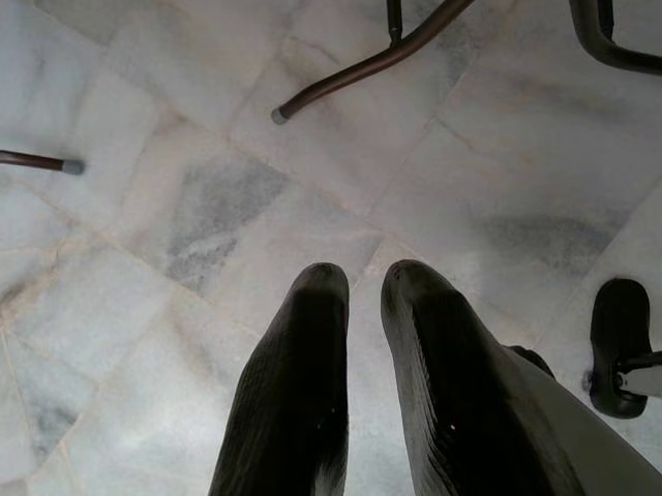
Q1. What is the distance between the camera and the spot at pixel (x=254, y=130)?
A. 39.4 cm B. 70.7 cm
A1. B

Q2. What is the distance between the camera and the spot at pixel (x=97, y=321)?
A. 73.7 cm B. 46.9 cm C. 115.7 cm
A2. A

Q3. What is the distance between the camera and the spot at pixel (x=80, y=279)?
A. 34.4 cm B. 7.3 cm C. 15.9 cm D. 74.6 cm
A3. D

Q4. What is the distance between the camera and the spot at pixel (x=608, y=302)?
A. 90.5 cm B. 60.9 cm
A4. B

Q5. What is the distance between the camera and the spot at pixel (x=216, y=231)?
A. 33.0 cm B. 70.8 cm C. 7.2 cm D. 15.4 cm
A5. B

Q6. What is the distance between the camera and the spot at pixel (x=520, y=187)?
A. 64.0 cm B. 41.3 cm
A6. A

